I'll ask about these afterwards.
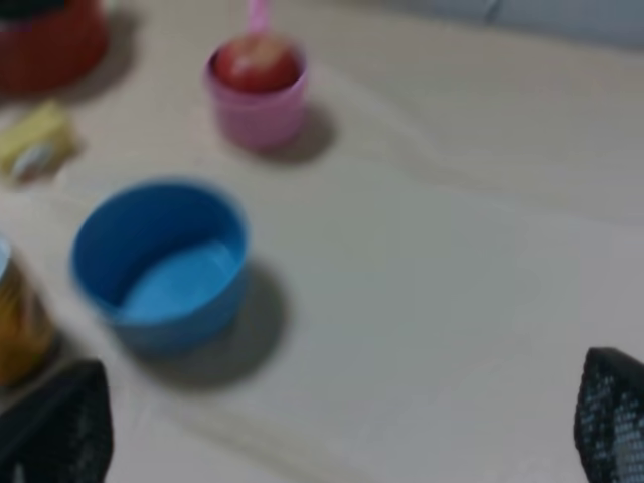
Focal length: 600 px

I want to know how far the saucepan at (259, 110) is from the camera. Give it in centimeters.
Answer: 47.5 cm
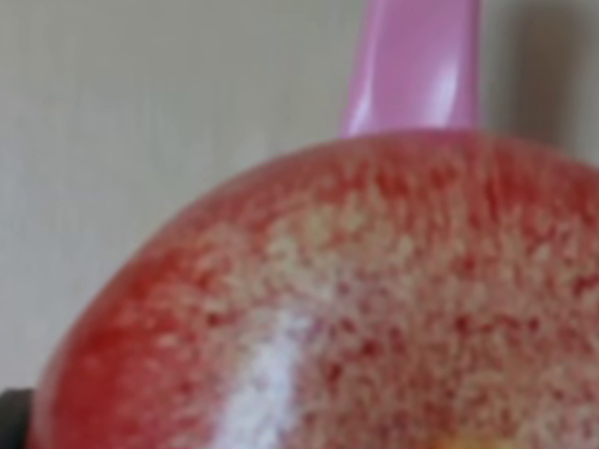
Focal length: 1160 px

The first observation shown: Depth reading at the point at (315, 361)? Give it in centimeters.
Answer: 39.5 cm
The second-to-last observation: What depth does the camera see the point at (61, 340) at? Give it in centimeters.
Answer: 40.9 cm
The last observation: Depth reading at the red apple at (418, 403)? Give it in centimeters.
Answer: 8.2 cm
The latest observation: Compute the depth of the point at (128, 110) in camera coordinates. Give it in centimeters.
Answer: 22.1 cm
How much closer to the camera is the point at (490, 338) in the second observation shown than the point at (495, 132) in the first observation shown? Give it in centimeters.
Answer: 44.8 cm
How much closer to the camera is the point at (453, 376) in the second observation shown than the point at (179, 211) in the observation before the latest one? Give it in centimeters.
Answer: 34.8 cm
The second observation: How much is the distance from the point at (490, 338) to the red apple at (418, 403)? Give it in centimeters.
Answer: 0.7 cm
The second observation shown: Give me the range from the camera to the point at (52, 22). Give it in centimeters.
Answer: 22.8 cm
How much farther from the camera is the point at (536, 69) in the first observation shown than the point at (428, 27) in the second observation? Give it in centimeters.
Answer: 42.3 cm
